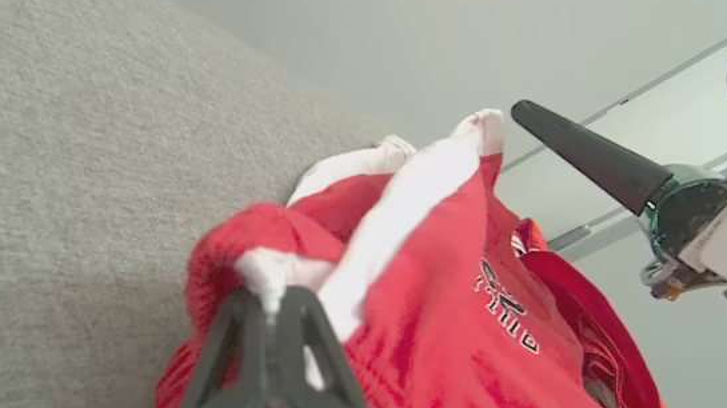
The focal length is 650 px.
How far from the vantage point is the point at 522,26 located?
0.948m

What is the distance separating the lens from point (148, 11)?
268mm

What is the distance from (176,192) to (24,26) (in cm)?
6.5

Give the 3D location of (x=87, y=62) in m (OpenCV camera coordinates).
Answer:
(-0.085, -0.044, 0.200)

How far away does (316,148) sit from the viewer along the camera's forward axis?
0.334 meters

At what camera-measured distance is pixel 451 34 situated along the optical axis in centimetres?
90.6

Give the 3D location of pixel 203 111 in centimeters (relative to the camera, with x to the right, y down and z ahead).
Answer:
(-6.0, -3.5, 24.7)

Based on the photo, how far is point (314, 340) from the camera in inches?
3.64

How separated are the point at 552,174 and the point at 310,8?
687mm

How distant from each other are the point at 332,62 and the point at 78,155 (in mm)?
718

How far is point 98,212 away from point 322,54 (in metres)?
0.705

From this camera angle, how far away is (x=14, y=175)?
0.472ft

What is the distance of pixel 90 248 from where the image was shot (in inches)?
5.98

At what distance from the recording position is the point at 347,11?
2.602 feet

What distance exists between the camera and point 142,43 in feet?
0.796

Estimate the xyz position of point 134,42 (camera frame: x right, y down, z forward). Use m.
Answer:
(-0.083, -0.059, 0.237)
